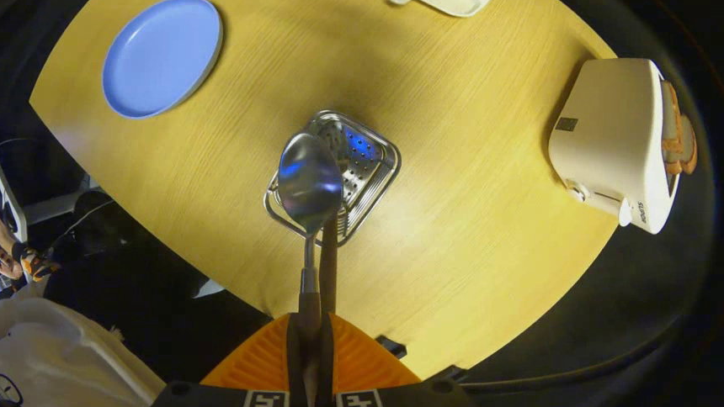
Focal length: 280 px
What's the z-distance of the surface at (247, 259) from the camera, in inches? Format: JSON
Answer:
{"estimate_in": 12.1}
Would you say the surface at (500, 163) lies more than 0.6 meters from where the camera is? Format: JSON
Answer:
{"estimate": false}
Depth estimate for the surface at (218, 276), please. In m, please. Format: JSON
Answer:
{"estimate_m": 0.311}
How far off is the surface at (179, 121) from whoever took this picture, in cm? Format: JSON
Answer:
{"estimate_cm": 26.4}
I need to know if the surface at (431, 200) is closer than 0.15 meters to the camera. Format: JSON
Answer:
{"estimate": false}
